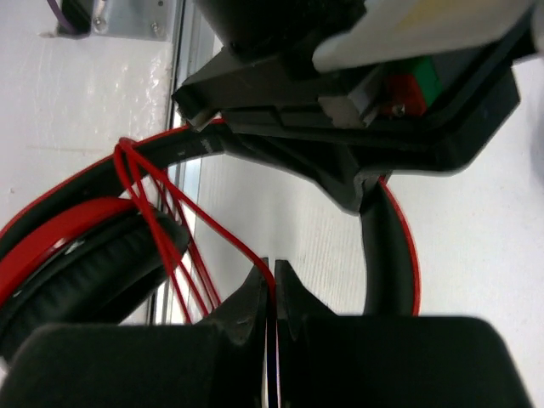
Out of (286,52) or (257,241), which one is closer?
(286,52)

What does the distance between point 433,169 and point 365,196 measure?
3.23 inches

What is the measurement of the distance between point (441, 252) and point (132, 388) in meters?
0.376

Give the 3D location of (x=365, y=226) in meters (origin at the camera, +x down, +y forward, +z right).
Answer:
(0.009, 0.152, 0.041)

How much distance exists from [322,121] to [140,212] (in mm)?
108

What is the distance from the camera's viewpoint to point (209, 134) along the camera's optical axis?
16.9 centimetres

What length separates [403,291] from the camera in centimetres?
13.6

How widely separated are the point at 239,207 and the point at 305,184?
7.4 cm

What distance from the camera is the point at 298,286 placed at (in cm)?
10.4

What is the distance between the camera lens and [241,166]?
35.4 centimetres

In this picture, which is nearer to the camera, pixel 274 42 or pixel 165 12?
pixel 274 42

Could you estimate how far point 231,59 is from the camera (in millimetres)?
88

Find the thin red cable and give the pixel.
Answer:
(218, 225)

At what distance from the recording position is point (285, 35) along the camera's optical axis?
6.6 centimetres

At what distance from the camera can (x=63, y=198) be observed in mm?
153

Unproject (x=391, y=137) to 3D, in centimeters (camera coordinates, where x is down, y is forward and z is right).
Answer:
(-1.4, 6.5, 2.3)

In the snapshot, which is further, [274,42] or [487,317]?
[487,317]

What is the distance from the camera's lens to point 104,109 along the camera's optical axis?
34.9 centimetres
